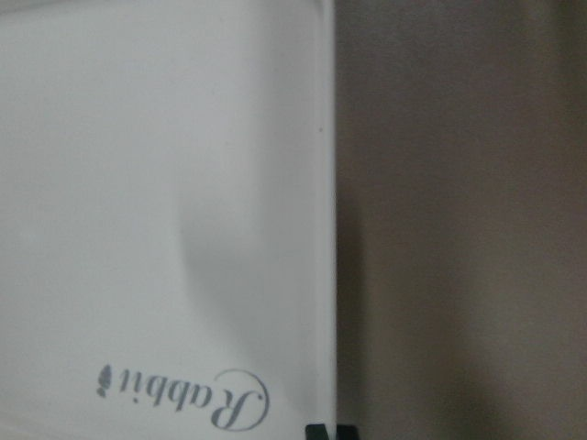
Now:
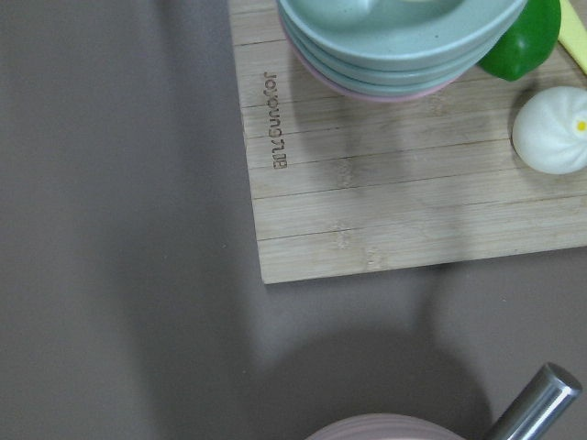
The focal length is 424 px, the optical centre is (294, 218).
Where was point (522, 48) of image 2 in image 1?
out of view
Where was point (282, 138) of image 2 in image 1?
out of view
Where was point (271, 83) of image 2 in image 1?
out of view
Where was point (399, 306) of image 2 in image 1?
out of view
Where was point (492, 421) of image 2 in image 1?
out of view
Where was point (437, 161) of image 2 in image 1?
out of view
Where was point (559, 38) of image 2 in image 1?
out of view
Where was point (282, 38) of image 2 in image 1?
out of view
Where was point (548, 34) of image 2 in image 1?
out of view
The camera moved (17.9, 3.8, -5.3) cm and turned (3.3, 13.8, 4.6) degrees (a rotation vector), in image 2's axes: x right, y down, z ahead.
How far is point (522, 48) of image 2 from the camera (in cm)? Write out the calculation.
Same point in image 1: out of view, so can't triangulate
Estimated depth ≈ 26.5 cm
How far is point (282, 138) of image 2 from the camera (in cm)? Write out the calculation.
Same point in image 1: out of view, so can't triangulate
Estimated depth ≈ 31.1 cm
